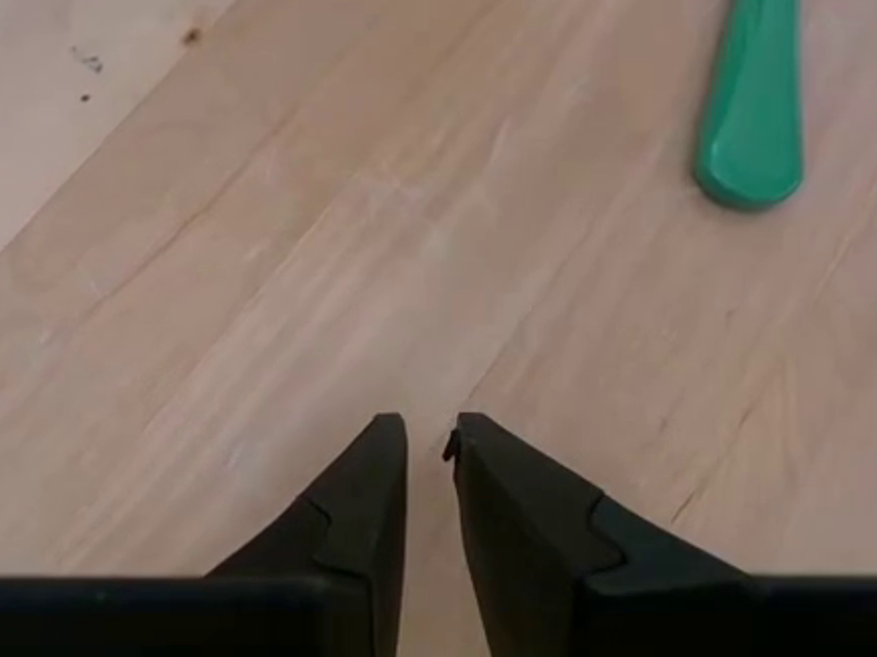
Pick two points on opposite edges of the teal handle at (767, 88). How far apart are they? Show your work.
Actual size ≈ 1.9 cm
Endpoints: (712, 88), (799, 88)
Size in the image = 799 - 712 = 87 px
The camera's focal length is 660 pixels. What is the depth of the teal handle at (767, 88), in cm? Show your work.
Depth = focal length * actual size / size in the image = 660 * 1.9 / 87 = 14.4 cm
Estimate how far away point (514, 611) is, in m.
0.077
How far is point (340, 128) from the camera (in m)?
0.143
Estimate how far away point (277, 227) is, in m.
0.138
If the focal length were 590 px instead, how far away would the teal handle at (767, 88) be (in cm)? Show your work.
Depth = focal length * actual size / size in the image = 590 * 1.9 / 87 = 12.9 cm
